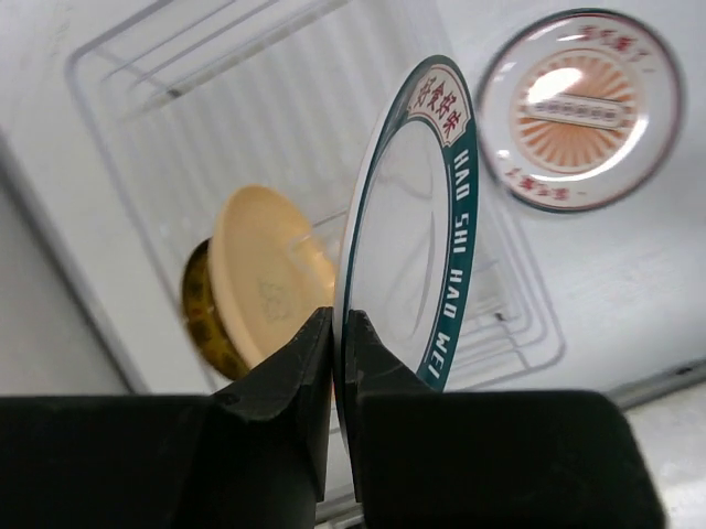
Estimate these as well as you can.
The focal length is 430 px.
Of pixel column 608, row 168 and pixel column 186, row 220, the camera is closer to pixel column 608, row 168.
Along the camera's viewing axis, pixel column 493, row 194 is forty-three centimetres out.
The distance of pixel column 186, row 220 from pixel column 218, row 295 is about twenty-five centimetres.
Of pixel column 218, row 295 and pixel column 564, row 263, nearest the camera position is pixel column 218, row 295.
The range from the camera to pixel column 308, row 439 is eight centimetres.
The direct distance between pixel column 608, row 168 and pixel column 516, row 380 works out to twenty-three centimetres.
